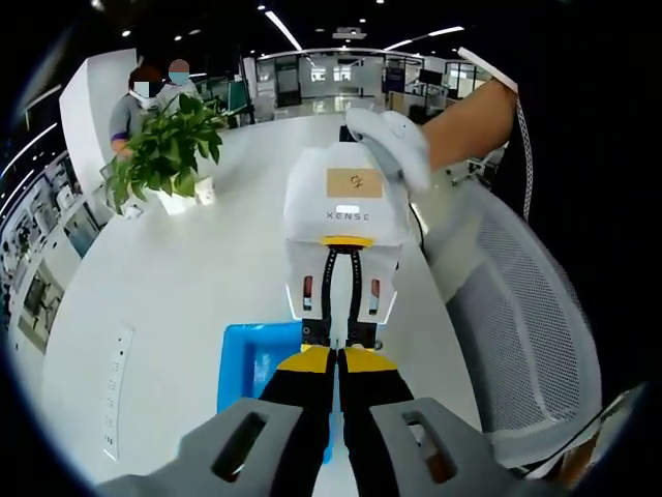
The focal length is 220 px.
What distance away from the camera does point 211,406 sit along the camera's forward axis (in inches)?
7.93

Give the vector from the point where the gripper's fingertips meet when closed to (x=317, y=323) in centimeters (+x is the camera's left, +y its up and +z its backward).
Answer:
(1.7, 0.2, -4.5)

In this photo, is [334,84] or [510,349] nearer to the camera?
[510,349]

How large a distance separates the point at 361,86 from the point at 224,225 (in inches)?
215.72

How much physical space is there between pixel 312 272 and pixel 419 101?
16.925ft

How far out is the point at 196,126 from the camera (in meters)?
0.409

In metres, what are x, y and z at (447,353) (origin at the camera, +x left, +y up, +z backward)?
(-0.158, -0.145, -0.251)

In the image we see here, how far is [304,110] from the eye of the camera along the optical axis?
4.115 meters

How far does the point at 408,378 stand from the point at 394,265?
179mm

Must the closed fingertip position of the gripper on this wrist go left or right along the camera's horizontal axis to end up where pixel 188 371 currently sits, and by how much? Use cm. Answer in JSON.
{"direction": "left", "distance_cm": 22.0}

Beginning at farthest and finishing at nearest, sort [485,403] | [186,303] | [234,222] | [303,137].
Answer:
[303,137], [234,222], [186,303], [485,403]

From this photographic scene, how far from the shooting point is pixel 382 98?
4371mm

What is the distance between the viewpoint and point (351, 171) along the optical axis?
100 millimetres

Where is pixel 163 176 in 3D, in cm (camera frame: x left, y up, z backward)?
(41.3, 17.7, -38.7)

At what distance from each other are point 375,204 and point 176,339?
0.369 meters

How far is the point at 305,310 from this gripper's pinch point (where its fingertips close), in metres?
0.054

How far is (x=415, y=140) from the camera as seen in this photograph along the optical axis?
95 mm

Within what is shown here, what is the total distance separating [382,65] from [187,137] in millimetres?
5483

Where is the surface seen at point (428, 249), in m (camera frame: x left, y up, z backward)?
(-0.182, 0.002, -0.395)

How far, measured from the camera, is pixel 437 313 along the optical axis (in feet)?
0.978

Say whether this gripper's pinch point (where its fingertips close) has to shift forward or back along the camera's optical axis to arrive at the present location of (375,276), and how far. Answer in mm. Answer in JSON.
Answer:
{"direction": "forward", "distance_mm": 42}

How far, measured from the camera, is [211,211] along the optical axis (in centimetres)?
52.4

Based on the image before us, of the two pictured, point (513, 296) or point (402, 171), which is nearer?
point (402, 171)

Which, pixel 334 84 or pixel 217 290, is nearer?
pixel 217 290

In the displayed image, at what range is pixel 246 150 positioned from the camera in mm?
893

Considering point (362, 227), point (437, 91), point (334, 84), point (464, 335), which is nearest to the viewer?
point (362, 227)

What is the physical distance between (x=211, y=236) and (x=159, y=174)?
0.701 feet
